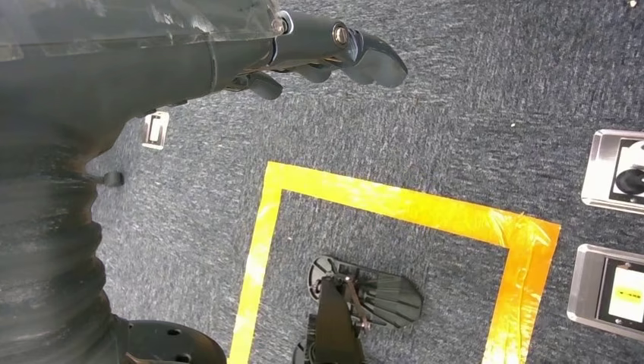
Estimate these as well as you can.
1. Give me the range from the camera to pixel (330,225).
70.1 centimeters from the camera.
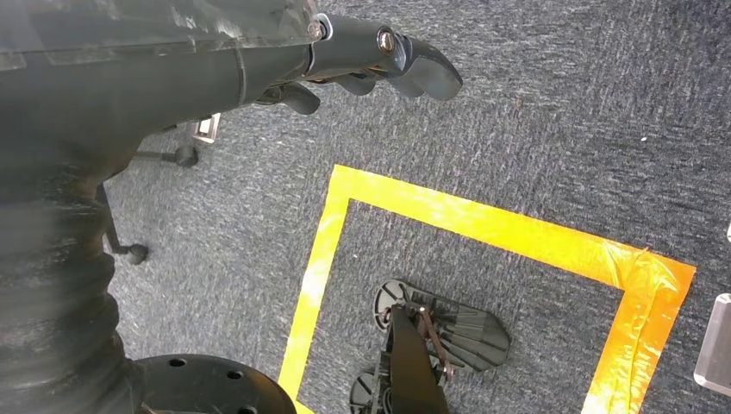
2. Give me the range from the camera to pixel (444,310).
61.6 centimeters from the camera.
